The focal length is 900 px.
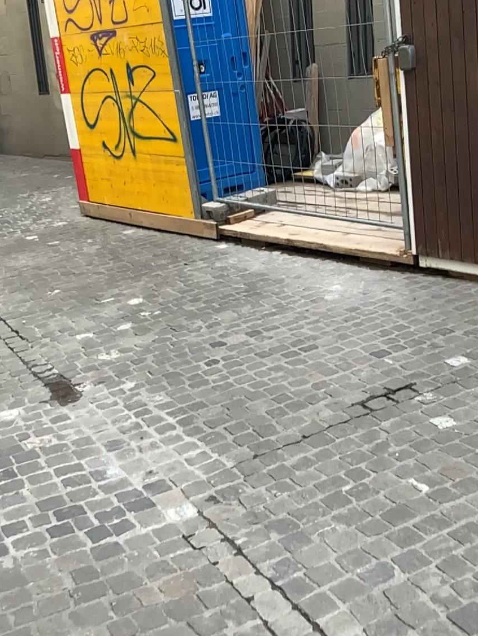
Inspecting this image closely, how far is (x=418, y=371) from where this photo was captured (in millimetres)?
3969

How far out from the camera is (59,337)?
5.00m

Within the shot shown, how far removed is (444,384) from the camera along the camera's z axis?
150 inches

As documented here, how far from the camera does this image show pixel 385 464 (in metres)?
3.21

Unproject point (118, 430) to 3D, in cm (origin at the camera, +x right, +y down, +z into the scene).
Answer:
(-50, 47, 377)

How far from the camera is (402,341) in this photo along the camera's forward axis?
4.33 metres

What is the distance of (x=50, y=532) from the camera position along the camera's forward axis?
9.96 feet

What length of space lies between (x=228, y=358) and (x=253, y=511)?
4.75ft

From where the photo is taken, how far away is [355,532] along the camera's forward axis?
111 inches

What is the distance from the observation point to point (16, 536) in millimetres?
3028

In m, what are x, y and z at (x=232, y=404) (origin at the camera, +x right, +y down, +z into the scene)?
(-0.03, 0.37, 3.88)

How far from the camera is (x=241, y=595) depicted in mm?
2590

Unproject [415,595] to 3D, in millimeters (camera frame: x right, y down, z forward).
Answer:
(487, 769, 2482)
